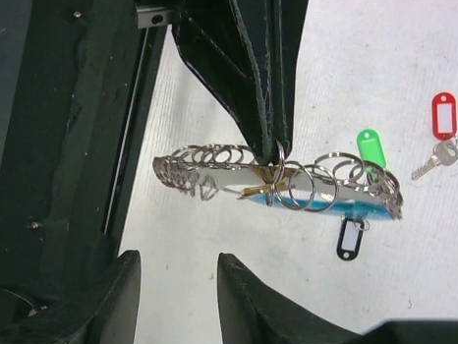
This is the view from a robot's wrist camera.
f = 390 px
<question>Suppose the green tag at [370, 145] got nudged directly toward the red-tagged key at [444, 102]. Would it move to the left or right in the image?</question>
<answer>Right</answer>
<question>If this image were spun half a turn, would the gripper appear left of the green tag at [370, 145]?</question>
<answer>No</answer>
